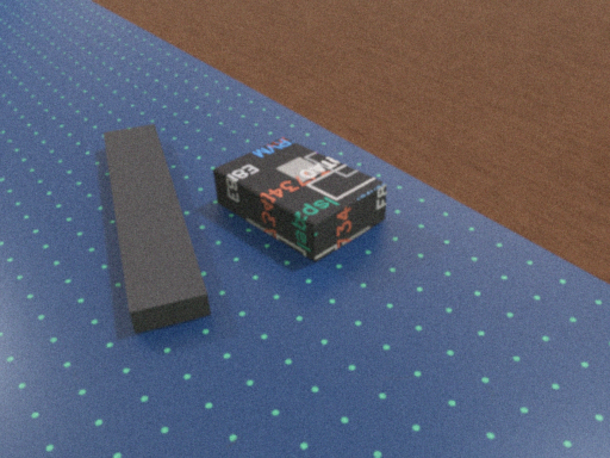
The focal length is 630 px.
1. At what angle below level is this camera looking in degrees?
34 degrees.
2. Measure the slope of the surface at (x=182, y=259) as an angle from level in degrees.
0 degrees.
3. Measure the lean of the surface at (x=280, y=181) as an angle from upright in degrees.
90 degrees.
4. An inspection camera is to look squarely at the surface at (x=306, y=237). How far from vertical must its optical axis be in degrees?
90 degrees.
